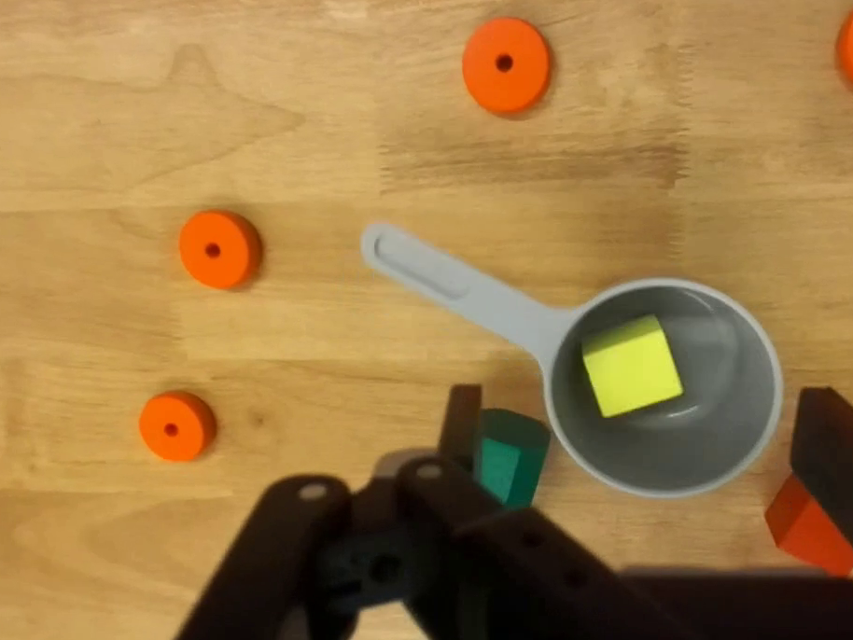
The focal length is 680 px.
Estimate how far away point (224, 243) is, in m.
0.315
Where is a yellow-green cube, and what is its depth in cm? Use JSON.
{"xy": [635, 372], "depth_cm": 28.0}
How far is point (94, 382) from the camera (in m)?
0.356
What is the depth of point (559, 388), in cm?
27.3
